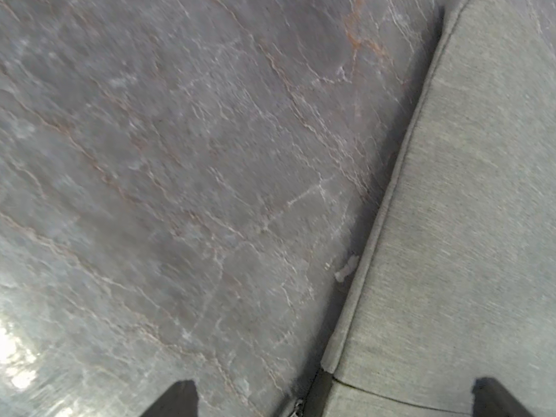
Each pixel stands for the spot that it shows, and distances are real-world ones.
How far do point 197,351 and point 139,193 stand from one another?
76 mm

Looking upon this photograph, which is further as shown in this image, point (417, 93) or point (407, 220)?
point (417, 93)

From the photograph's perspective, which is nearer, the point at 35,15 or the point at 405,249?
the point at 35,15

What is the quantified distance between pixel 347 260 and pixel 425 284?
1.89 inches

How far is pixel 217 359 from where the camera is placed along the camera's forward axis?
177 mm

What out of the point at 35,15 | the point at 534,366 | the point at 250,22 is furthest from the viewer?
the point at 534,366

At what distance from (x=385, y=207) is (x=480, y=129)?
0.082 m

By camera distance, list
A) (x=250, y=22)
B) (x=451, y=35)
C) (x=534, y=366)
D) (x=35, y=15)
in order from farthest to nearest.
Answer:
(x=534, y=366)
(x=451, y=35)
(x=250, y=22)
(x=35, y=15)

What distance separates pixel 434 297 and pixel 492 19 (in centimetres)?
17.6

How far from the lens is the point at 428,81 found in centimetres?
19.2

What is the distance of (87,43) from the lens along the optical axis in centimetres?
14.9

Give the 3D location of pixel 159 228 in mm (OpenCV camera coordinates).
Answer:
(-52, 8, 163)

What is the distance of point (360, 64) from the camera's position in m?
0.193

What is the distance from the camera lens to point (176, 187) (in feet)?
0.541

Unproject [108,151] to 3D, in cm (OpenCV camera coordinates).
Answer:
(-6.9, -2.2, 15.4)

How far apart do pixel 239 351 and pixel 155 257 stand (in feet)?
0.205

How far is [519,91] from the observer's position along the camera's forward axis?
21.3cm

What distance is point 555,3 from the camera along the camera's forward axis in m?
0.255

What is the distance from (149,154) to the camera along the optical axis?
16.0 centimetres

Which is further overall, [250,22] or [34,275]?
[250,22]

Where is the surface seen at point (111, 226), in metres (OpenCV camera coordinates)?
(-0.069, 0.007, 0.157)

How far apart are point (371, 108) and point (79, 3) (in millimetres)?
144

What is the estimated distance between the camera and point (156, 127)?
0.160m
